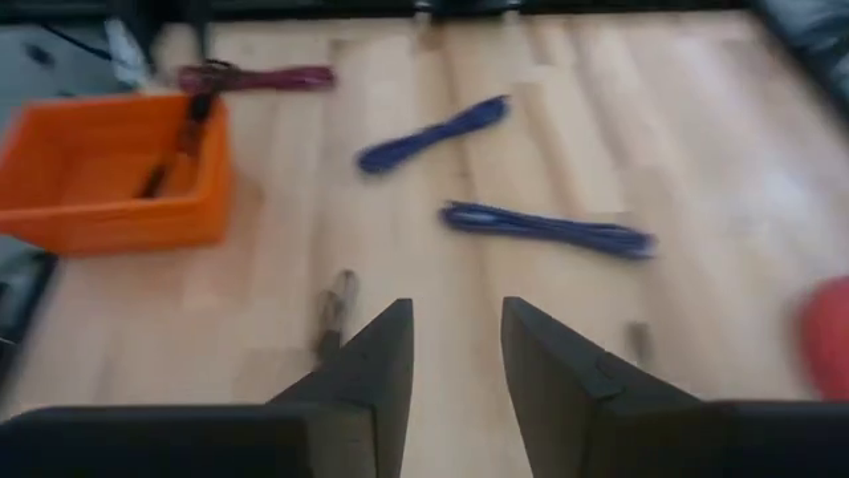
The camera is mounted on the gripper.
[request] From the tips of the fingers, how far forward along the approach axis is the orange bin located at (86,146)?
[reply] 26.8 centimeters.
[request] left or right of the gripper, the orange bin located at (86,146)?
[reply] Left.
